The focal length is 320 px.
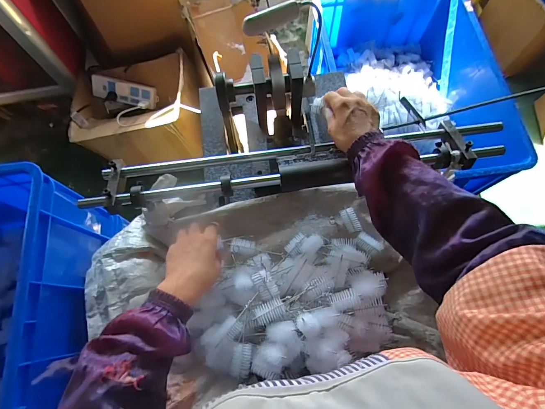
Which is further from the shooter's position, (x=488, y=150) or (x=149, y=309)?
(x=488, y=150)

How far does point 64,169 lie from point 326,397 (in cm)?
163.9

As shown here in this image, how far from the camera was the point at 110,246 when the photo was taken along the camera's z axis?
58.6 cm

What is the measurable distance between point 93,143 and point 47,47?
0.333 m

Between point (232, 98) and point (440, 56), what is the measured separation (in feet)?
2.556

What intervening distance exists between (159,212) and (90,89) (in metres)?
0.958

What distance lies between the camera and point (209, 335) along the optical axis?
45.6cm

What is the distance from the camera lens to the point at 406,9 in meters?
0.944

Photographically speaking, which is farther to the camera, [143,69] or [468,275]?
[143,69]

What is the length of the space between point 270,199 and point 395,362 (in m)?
0.379

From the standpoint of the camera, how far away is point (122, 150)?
1138mm

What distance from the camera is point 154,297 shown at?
372 millimetres

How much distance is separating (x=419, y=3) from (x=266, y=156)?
0.787 m

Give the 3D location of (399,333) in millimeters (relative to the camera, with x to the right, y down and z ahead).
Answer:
(205, 208, 512)

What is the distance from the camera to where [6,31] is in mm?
1027

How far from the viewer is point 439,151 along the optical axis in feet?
1.577

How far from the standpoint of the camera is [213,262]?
44.0 cm

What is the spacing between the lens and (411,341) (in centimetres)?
49.4

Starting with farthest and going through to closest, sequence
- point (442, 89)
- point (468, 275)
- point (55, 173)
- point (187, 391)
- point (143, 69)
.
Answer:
1. point (55, 173)
2. point (143, 69)
3. point (442, 89)
4. point (187, 391)
5. point (468, 275)

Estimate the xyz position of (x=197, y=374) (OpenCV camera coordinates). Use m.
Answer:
(-0.115, 0.259, 0.483)

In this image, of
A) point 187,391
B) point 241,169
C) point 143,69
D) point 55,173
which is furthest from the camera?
point 55,173

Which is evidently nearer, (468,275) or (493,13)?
(468,275)

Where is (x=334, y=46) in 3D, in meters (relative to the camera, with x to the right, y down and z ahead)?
(0.199, -0.509, 1.019)
